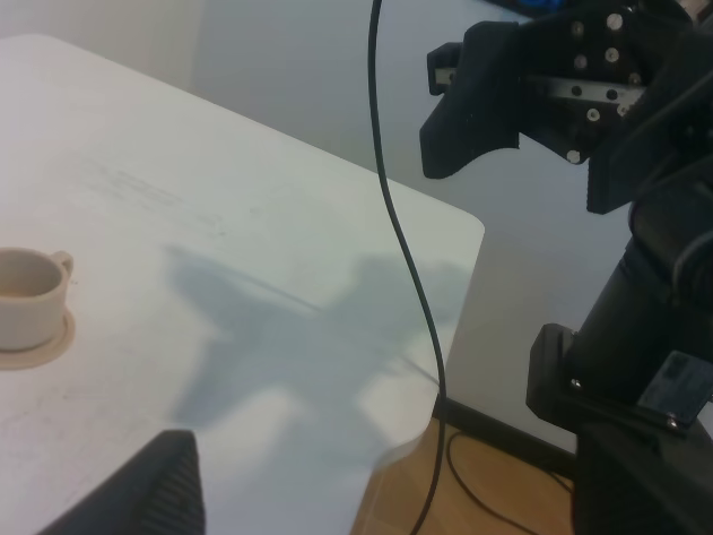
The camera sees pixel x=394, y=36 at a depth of 1.027 meters.
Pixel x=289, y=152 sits 0.791 meters from the camera.
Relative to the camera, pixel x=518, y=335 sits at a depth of 1.221 meters.
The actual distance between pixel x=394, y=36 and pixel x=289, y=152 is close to 0.343 meters.
